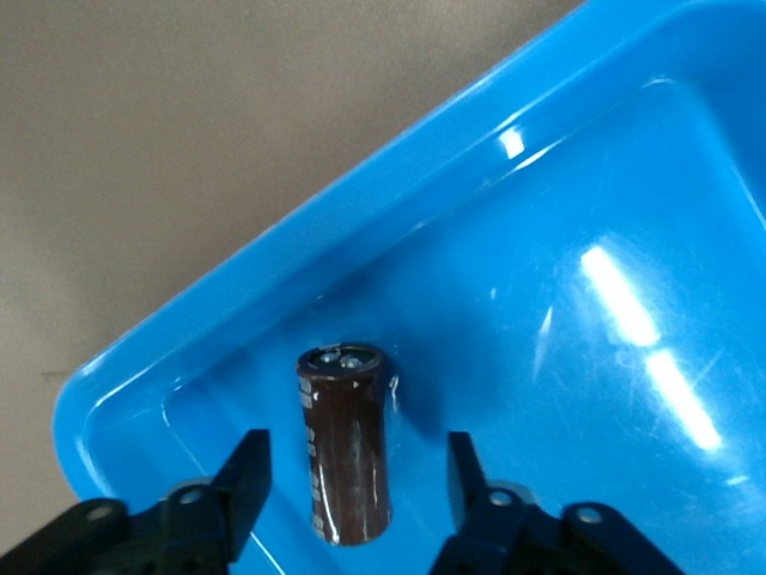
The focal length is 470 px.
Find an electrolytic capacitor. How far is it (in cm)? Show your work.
Position in the image: (344, 446)
Endpoints: (343, 343), (363, 544)
Size in the image = sqrt((363 - 343)^2 + (544 - 343)^2) = 202 px
True size: about 6.6 cm
Distance from the camera = focal length * true size / size in the image = 470 * 6.6 / 202 = 15.4 cm
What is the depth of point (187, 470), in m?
0.179
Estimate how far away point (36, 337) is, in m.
0.188
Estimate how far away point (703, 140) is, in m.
0.131
